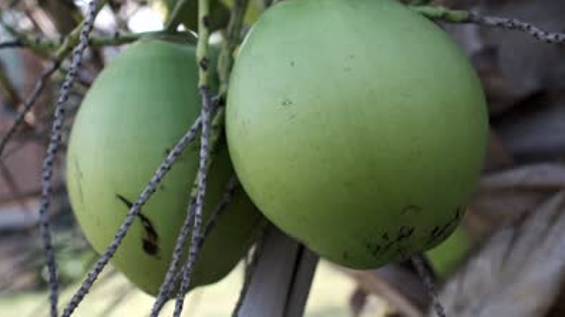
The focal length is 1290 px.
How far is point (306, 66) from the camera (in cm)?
94.5
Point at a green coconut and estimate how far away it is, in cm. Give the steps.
Location: (355, 127)
Edge pixels: (281, 2), (429, 246)
Size in pixels = √((429 − 281)² + (246 − 2)²) = 285 px
Real size ≈ 21.0 cm
Distance from the camera = focal length × real size / size in pixels = 1290 × 21.0 / 285 = 95.1 cm
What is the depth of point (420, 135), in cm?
93.5
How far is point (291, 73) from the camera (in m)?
0.948
